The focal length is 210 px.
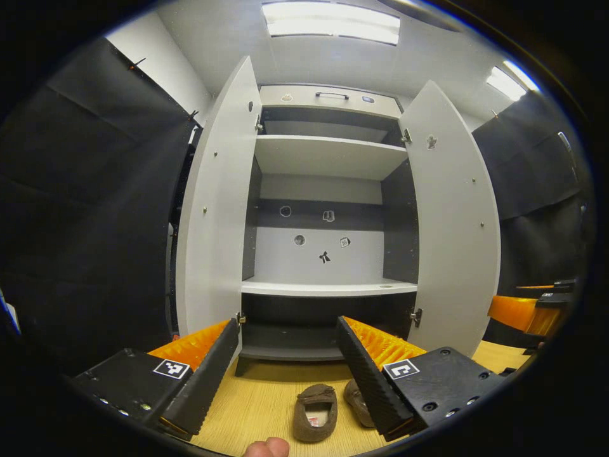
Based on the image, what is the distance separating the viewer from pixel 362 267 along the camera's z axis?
2.546ft

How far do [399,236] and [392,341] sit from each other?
614 mm

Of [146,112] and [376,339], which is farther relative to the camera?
[146,112]

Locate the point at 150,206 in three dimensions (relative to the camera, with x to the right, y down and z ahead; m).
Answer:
(-0.716, -0.121, 0.744)

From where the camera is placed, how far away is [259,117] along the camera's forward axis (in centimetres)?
55.1

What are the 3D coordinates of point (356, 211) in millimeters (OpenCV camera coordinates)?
(212, -80, 798)

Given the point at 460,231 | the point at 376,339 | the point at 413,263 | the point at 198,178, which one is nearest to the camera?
the point at 376,339

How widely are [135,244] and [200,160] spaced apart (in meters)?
0.777

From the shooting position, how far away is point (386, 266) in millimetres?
732

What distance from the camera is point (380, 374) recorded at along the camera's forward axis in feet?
0.203

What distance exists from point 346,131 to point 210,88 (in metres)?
1.987

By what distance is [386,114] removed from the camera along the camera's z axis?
57.4 cm

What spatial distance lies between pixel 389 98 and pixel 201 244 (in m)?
0.841

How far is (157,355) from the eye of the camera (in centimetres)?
6.1

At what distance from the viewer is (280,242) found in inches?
29.67

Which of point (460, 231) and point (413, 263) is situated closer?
point (460, 231)

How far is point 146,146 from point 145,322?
3.306 ft

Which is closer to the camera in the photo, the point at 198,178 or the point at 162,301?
the point at 198,178

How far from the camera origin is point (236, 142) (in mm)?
359

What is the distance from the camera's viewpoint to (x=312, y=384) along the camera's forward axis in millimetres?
369

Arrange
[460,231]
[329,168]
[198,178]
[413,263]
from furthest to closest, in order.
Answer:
[329,168] > [413,263] > [460,231] > [198,178]

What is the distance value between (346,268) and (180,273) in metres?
0.663

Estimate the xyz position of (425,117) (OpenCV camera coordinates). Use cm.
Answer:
(33.7, -34.0, 39.8)
